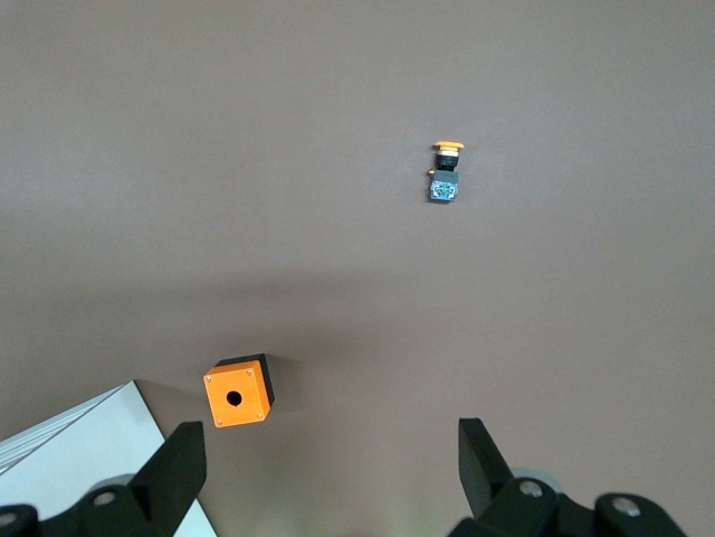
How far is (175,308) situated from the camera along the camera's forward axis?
642mm

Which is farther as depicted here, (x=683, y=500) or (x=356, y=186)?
(x=683, y=500)

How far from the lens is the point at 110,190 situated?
621 mm

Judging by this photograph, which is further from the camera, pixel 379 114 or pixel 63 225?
pixel 63 225

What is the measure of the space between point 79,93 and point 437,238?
1.786 ft

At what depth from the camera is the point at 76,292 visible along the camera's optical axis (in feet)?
2.115

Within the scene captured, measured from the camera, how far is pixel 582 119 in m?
0.578

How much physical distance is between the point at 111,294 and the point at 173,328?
4.18 inches

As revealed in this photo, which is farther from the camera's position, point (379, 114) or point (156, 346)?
point (156, 346)

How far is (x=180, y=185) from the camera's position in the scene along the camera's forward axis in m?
0.616

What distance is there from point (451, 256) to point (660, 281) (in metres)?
0.296

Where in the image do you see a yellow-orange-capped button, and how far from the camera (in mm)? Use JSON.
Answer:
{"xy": [447, 168], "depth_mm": 575}

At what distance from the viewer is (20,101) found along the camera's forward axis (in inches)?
23.95

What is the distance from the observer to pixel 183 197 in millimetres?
618

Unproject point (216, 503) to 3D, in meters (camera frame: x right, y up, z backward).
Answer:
(-0.230, -0.373, -0.685)

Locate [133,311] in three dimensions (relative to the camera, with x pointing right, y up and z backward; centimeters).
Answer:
(-34.0, -6.2, -64.5)

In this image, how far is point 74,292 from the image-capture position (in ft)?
2.116

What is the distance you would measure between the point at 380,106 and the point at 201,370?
18.31 inches
